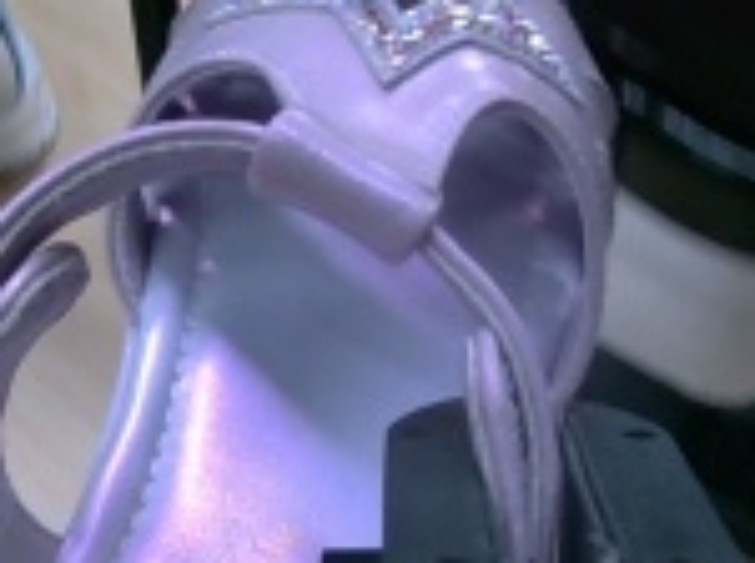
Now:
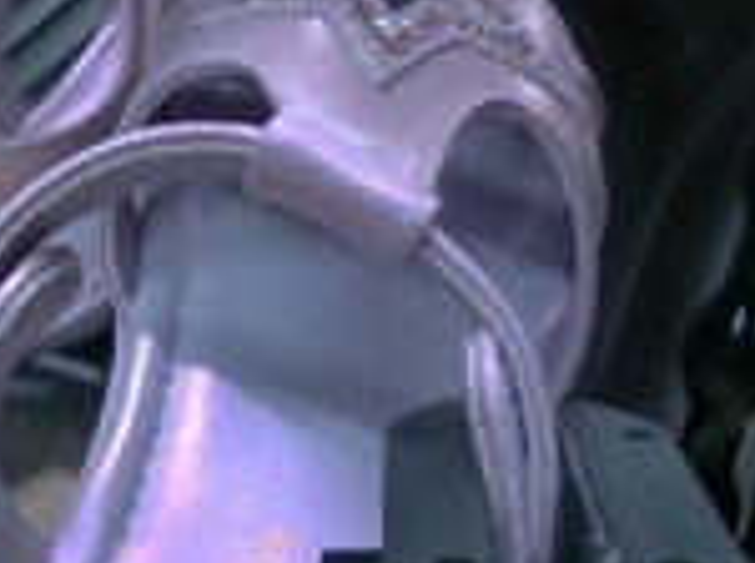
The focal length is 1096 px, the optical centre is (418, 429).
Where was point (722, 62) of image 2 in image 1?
out of view
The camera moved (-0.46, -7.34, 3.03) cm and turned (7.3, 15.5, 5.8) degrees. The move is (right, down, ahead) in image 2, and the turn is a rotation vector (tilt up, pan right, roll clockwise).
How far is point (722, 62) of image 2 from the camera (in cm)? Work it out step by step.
Match in image 1: out of view, so can't triangulate
Estimated depth: about 27.8 cm
